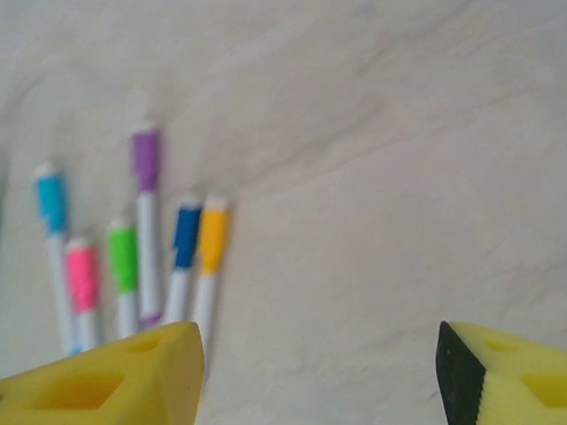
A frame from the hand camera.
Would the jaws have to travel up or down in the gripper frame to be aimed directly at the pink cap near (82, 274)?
In the gripper's frame, pointing straight at the pink cap near (82, 274) requires the gripper to move down.
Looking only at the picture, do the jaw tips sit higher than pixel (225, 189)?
No.
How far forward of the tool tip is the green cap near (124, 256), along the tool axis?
13.3 cm from the fingertips.
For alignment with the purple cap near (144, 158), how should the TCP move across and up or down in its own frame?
Move the gripper 9.7 cm left and 2.9 cm down.
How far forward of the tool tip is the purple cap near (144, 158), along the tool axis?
16.0 cm from the fingertips.
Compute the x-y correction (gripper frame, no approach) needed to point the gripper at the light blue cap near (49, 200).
It's 15.7 cm left and 5.5 cm down.
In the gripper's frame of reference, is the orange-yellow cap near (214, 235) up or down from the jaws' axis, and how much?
Move the gripper 6.1 cm down.
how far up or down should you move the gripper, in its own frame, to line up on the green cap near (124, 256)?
The up/down move of the end effector in its own frame that lines it up with the green cap near (124, 256) is 7.6 cm down.
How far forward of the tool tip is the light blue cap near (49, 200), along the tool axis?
15.8 cm from the fingertips.
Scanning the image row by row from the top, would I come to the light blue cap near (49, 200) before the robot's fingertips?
Yes.
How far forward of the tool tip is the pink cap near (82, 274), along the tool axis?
13.3 cm from the fingertips.
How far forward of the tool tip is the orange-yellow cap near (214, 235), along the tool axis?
13.2 cm from the fingertips.
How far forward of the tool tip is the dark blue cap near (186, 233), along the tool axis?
13.4 cm from the fingertips.
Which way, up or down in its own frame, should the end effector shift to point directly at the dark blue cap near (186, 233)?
You'd move down.
